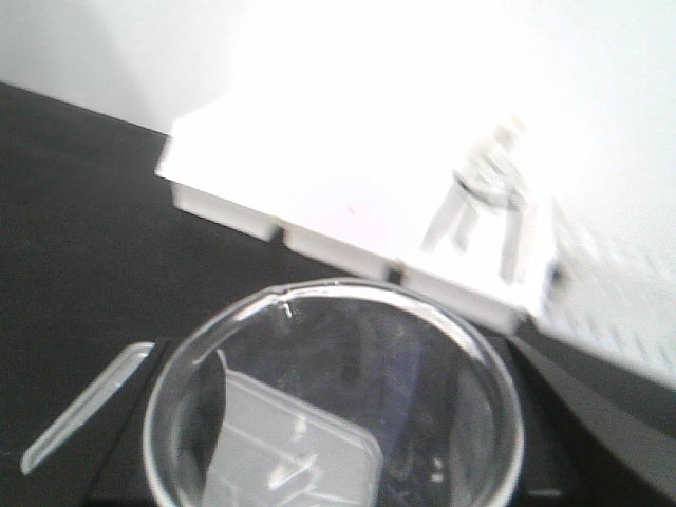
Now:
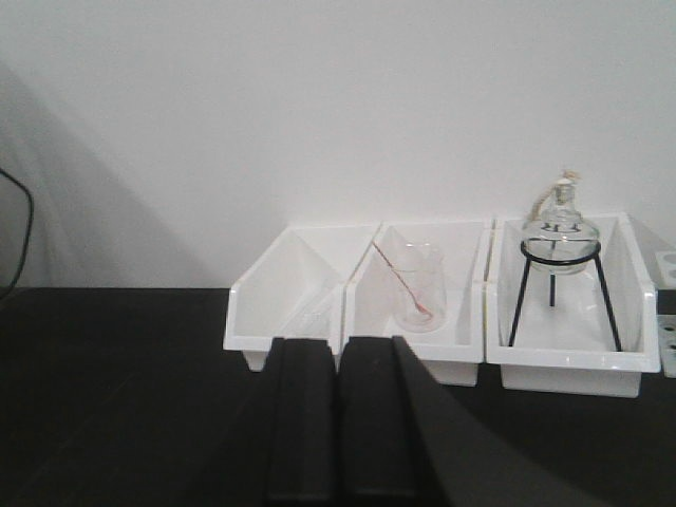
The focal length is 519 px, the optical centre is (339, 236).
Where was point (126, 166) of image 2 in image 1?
out of view
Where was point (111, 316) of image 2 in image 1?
[31, 115]
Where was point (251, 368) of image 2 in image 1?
[176, 203]
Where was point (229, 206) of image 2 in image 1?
[196, 49]
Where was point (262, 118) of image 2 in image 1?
out of view
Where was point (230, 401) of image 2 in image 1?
[147, 225]
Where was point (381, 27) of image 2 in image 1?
out of view
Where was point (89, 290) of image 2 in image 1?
[10, 84]
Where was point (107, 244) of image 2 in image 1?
[47, 41]
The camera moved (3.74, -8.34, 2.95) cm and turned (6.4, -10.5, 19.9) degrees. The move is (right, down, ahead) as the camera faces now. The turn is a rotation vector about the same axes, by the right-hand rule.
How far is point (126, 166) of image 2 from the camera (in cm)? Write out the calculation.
In image 1: out of view, so can't triangulate
Estimated depth ≈ 86.7 cm
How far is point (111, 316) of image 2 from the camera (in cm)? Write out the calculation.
In image 1: (31, 115)
Lens distortion: small
With the camera's turn undone = (31, 115) rotated by (-6.4, 10.5, -19.9) degrees = (138, 267)
Shift in y = 267 - 316 = -49 px
Pixels from centre = 267 - 236 = 31 px
Depth = (focal length · move down - pixels from centre · move ahead) / shift = (519 · (-8.34) - 31 · 2.95) / (-49) = (-4328.46 - 91.45) / (-49) = -4419.91 / (-49) = 90.2 cm
